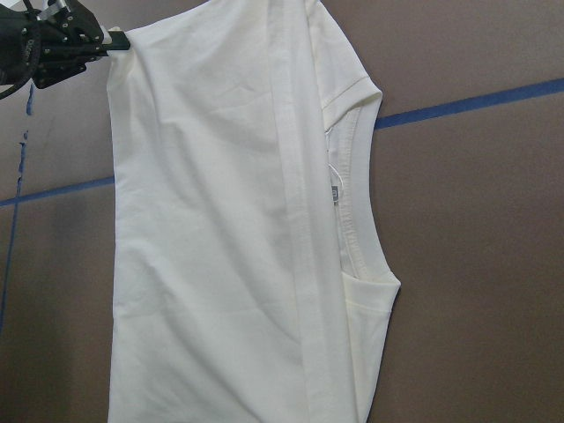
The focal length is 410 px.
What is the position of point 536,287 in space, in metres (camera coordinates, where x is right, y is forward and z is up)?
(0.170, 0.273, -0.052)

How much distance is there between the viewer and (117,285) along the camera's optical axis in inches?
18.83

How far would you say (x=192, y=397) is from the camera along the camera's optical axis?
392mm

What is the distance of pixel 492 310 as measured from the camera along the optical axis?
28.4 cm

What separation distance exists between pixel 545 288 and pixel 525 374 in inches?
2.28

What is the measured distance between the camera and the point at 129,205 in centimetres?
49.5

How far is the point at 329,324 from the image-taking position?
0.339 meters

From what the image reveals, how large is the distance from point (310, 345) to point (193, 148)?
247 mm

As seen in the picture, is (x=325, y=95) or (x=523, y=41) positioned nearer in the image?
(x=523, y=41)

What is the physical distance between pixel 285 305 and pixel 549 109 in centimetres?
25.4

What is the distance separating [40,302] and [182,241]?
0.277 metres

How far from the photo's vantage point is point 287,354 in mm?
354

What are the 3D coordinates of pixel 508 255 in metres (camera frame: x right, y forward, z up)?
(0.158, 0.286, -0.032)

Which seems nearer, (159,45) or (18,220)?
(159,45)

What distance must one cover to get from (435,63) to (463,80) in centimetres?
2.9

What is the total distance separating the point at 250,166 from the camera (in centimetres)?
41.1

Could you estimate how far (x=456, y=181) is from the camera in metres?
0.312

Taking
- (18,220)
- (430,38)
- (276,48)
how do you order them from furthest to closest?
(18,220) → (276,48) → (430,38)

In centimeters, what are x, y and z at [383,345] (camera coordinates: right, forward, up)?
(7.8, 31.7, -10.5)

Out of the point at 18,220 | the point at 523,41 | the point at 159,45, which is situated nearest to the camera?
the point at 523,41

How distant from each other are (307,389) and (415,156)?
21.2 cm

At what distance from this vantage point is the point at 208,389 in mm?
383
